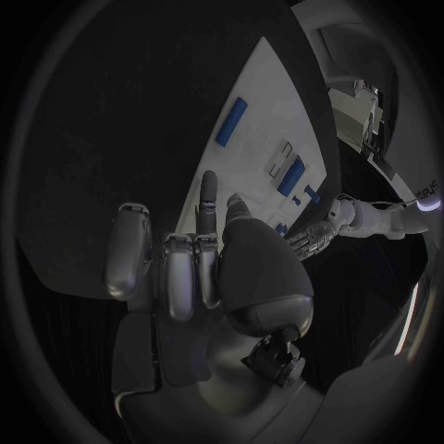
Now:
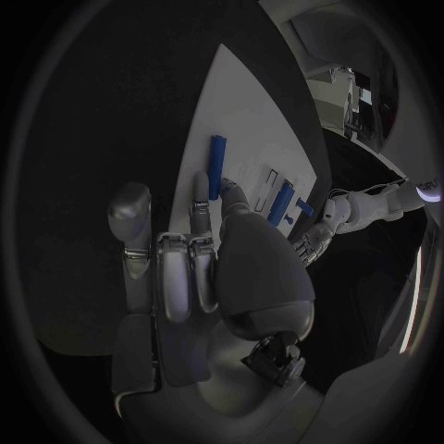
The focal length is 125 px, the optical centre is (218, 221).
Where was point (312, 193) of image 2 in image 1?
[321, 188]
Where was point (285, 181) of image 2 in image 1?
[298, 158]
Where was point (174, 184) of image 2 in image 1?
[212, 125]
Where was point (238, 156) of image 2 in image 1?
[263, 122]
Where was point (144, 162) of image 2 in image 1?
[195, 99]
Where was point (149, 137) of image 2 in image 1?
[202, 83]
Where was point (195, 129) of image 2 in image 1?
[236, 89]
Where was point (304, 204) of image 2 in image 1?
[313, 193]
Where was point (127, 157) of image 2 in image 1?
[182, 91]
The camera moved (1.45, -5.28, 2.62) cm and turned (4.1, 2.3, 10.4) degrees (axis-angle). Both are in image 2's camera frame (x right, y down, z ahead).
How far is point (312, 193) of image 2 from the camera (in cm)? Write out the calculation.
Match in image 1: (321, 188)
Lens distortion: too large to triangulate
Depth ≈ 34.8 cm
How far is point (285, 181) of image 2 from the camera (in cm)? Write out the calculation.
Match in image 1: (298, 158)
Lens distortion: too large to triangulate
Depth ≈ 18.1 cm
